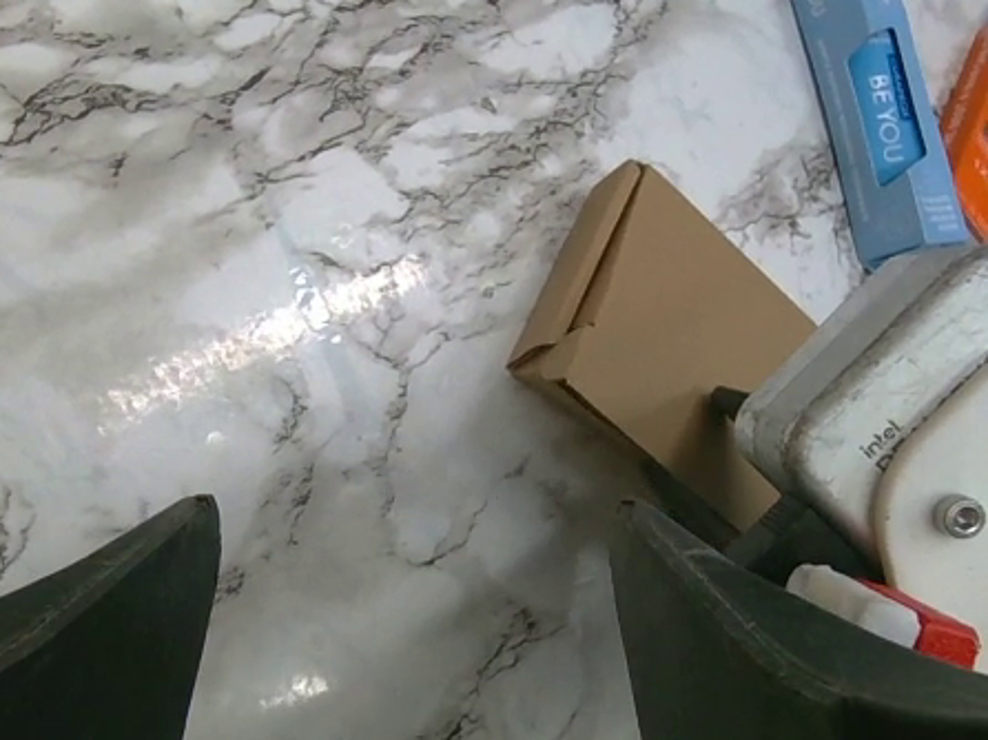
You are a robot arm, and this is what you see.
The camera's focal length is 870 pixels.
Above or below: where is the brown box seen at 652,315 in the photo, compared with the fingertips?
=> above
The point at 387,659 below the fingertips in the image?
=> yes
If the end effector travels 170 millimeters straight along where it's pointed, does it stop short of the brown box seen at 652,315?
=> no
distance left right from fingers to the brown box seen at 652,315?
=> right: 7.0 centimeters
